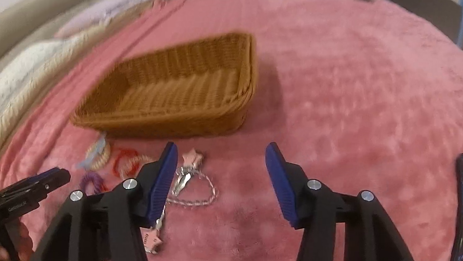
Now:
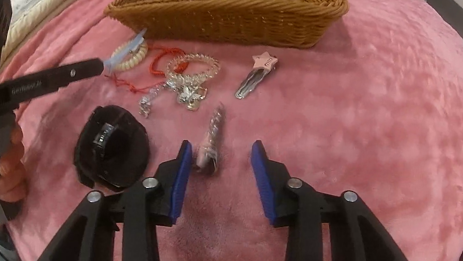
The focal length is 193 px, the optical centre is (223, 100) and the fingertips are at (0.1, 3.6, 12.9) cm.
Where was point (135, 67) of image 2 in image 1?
[103, 167]
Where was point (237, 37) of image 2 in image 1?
[174, 134]
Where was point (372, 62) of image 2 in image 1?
[303, 126]
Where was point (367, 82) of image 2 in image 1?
[294, 153]
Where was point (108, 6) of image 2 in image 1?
[74, 113]
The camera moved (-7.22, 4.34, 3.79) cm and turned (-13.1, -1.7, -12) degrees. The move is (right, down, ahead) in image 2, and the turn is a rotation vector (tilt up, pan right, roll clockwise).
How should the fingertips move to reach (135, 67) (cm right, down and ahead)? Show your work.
In image 1: (103, 167)
Lens distortion: too large to triangulate
Depth by eye ≈ 20.1 cm
Right of the camera ≈ -9.9 cm
Down from the camera ≈ -3.8 cm
From the fingertips = (right, down, depth) - fingertips = (-9.9, -3.8, 20.1) - (0.1, 3.6, 12.9) = (-10.0, -7.4, 7.2) cm
Between the fingers? no
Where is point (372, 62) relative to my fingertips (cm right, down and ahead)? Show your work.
In image 1: (303, 126)
Lens distortion: too large to triangulate
Depth by eye ≈ 16.4 cm
Right of the camera ≈ 16.6 cm
Down from the camera ≈ -4.2 cm
From the fingertips = (right, down, depth) - fingertips = (16.6, -4.2, 16.4) - (0.1, 3.6, 12.9) = (16.5, -7.8, 3.5) cm
Between the fingers? no
